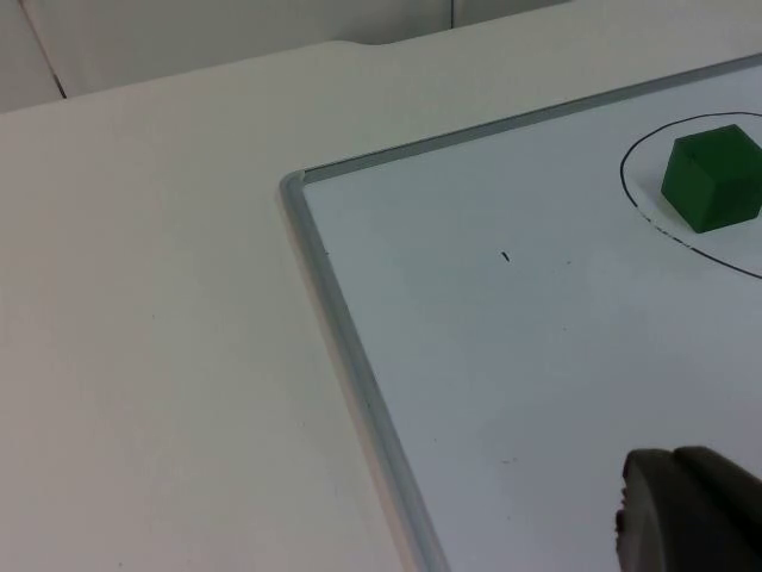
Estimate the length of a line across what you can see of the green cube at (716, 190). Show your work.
Physical size ~ 6.8 cm
Endpoints: (702, 132), (725, 226)
Apparent size = sqrt((725 - 702)**2 + (226 - 132)**2) = 97 px
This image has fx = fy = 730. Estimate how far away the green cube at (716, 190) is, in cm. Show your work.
Depth = focal length * physical size / apparent size = 730 * 6.8 / 97 = 51.2 cm
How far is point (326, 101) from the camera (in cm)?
66.9
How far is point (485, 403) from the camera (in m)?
0.44
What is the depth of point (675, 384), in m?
0.45
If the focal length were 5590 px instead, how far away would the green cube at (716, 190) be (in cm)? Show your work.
Depth = focal length * physical size / apparent size = 5590 * 6.8 / 97 = 391.9 cm
